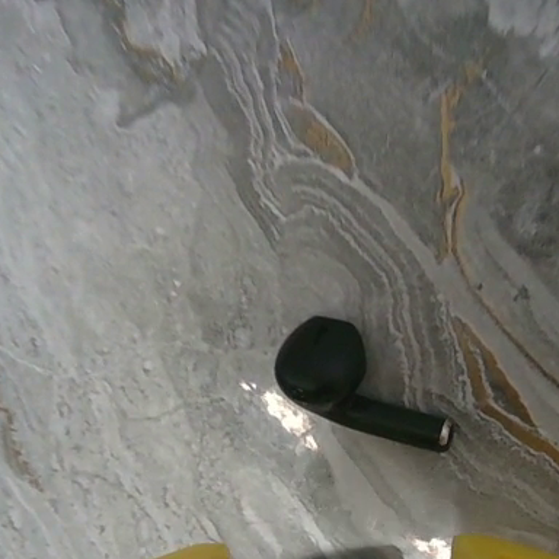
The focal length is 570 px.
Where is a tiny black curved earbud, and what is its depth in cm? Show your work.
Location: (320, 367)
Endpoints: (292, 333), (404, 443)
Apparent size = √((404 − 292)² + (443 − 333)²) = 157 px
Physical size ≈ 2.7 cm
Distance = focal length × physical size ÷ apparent size = 570 × 2.7 ÷ 157 = 9.8 cm
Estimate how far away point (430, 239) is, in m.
0.10
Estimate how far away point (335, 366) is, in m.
0.10
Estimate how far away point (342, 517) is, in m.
0.11
